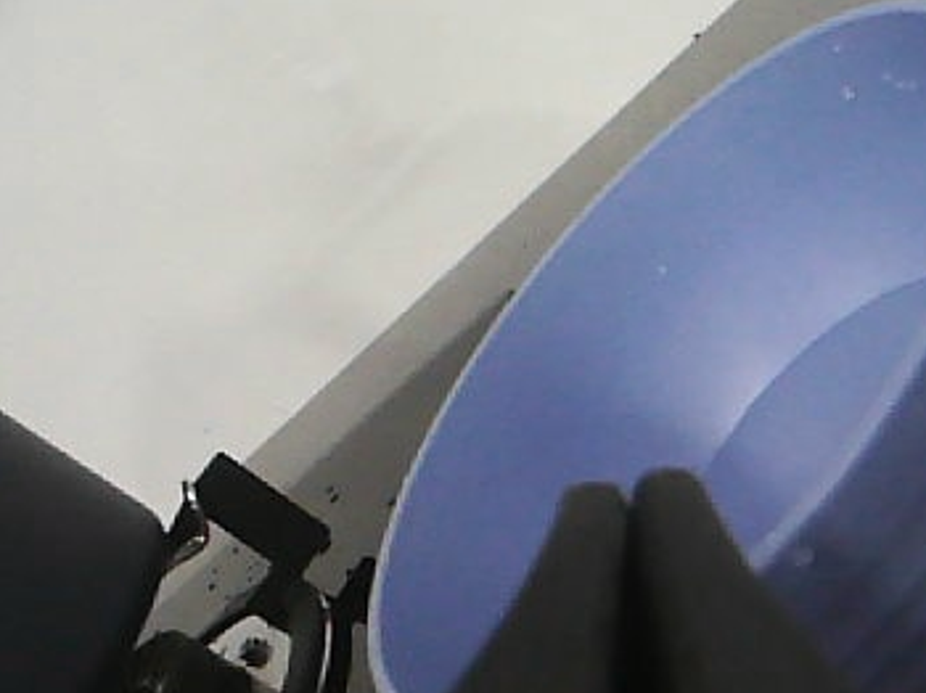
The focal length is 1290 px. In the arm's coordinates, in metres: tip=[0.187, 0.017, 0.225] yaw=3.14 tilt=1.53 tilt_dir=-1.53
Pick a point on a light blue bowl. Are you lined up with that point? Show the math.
Light blue bowl: at (842, 302)
Where the gripper would land if lowered vertically: below the image
Gap right in the image ~ -0.011 m
Gap up in the image ~ 0.169 m
Image right, in the arm's axes = (cos(yaw), sin(yaw)) = (cos(3.14), sin(3.14)) = (-1.000, 0.002)
Image up, in the arm's axes = (-sin(yaw), cos(yaw)) = (-0.002, -1.000)
Move = gap right * image right + gap up * image up = -0.011 * (-1.000, 0.002) + 0.169 * (-0.002, -1.000) = (0.011, -0.169) m
Target = tip + move = (0.187, 0.017) + (0.011, -0.169) = (0.198, -0.152) m
Distance to move = sqrt(0.011**2 + (-0.169)**2) = 0.169 m
Lined up (within 0.02 m)? 0.169 >= 0.02, so no
